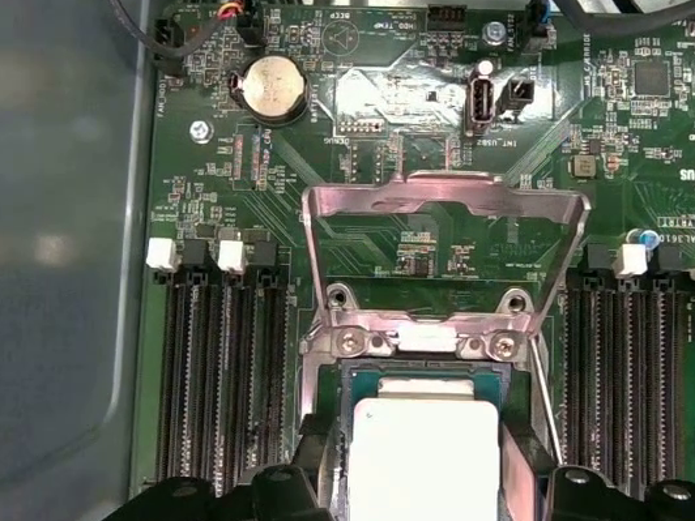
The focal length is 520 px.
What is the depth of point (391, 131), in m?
0.167
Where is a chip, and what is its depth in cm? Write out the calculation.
Location: (652, 81)
Edge pixels: (651, 60), (651, 95)
Span in the image = 95 − 60 = 35 px
Physical span ≈ 1.2 cm
Depth = focal length × physical span ÷ span in the image = 520 × 1.2 ÷ 35 = 17.8 cm
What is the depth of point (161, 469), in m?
0.156
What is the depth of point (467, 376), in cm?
15.2
